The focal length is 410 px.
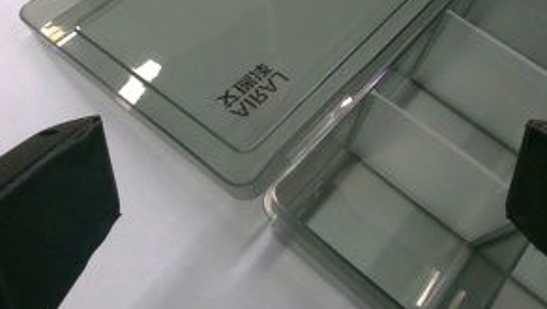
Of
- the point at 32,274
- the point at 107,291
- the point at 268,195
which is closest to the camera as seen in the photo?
the point at 32,274

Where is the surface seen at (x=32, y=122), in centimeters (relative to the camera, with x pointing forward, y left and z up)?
(16.8, 9.7, 1.3)

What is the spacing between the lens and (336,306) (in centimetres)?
14.2

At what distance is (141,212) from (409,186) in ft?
0.34

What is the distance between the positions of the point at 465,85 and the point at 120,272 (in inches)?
5.95

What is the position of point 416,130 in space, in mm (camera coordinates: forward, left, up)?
(128, -46, 8)

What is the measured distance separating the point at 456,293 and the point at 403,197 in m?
0.04

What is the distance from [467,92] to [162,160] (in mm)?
128

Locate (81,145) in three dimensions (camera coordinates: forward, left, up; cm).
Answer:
(7.9, 3.7, 0.2)

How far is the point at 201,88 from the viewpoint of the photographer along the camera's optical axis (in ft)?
0.58

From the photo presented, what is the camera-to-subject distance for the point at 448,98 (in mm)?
175

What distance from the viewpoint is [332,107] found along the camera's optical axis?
6.92 inches

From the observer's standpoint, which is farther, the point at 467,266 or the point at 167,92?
the point at 167,92

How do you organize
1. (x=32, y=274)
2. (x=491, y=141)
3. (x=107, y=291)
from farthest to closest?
(x=491, y=141) > (x=107, y=291) > (x=32, y=274)

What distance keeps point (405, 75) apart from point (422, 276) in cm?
8.8

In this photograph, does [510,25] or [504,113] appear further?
[510,25]

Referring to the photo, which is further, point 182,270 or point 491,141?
point 491,141

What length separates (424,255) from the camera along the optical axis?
0.493ft

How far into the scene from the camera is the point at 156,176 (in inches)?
6.32

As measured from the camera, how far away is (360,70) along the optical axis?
0.608ft

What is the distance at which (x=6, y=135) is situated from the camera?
0.541ft

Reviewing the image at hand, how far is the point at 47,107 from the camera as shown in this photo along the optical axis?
0.17 m

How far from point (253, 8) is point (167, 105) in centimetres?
6.6
